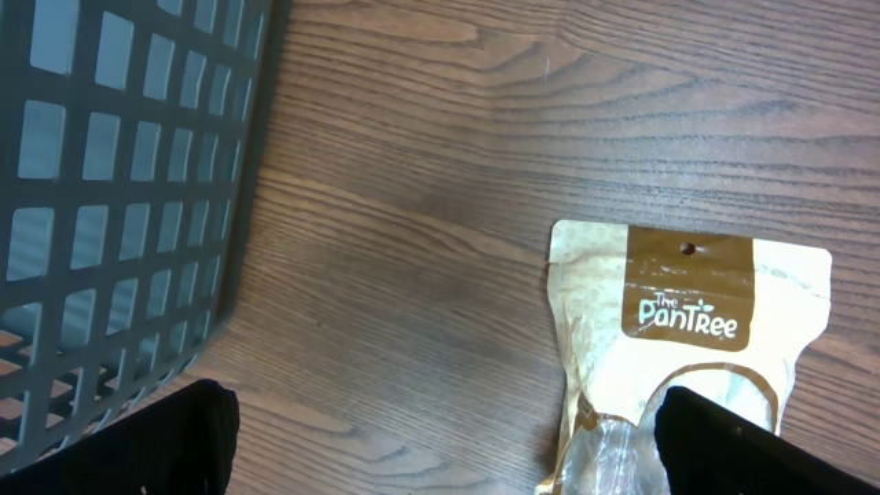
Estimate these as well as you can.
side offset from the gripper to the brown PanTree pouch @ column 692, row 310: 0.140 meters to the right
the brown PanTree pouch @ column 692, row 310 offset from the gripper tips along pointing direction: 0.137 meters
